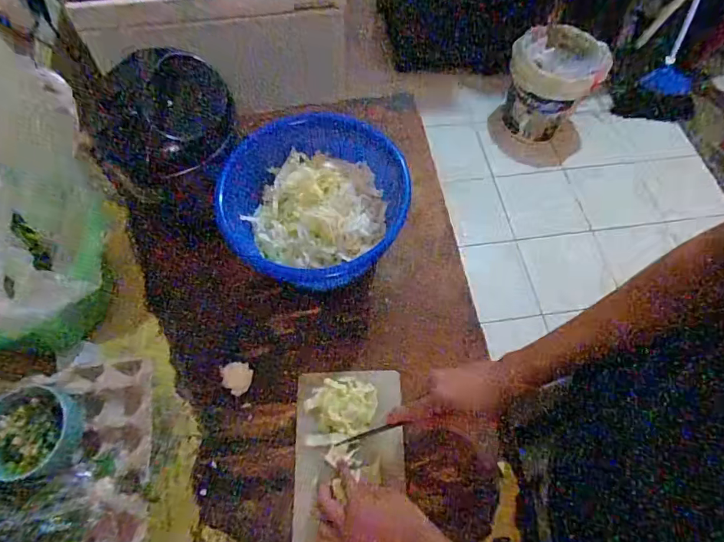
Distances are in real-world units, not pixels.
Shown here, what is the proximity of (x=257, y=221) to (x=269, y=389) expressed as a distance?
252 mm

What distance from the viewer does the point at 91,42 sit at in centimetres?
58.7

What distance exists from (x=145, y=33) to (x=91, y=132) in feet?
0.51

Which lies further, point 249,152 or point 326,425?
point 249,152

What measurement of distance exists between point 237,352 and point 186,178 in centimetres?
28.0

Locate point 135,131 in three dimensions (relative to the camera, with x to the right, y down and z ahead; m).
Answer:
(-0.329, -0.202, 0.662)

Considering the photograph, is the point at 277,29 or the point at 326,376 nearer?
the point at 326,376

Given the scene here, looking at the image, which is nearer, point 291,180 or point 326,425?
point 326,425

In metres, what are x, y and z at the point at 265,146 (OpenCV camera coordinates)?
(-0.149, -0.192, 0.704)

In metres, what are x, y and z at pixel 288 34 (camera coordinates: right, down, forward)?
(-0.121, -0.390, 0.750)

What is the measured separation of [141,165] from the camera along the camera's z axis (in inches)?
26.90

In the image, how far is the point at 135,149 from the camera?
0.67 metres

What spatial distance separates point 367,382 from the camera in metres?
0.65

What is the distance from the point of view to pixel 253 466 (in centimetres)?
63.1

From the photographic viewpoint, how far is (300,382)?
673 millimetres

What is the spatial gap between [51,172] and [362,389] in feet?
1.74

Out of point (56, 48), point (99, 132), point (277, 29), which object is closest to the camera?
point (56, 48)

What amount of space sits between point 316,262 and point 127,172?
31.1cm

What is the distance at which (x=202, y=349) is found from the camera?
2.214 feet

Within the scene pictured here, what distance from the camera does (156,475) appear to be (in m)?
0.61

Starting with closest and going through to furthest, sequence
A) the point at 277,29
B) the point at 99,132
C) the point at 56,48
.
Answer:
the point at 56,48, the point at 99,132, the point at 277,29

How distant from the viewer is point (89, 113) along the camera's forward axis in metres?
0.63

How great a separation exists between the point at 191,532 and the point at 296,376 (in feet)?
0.77
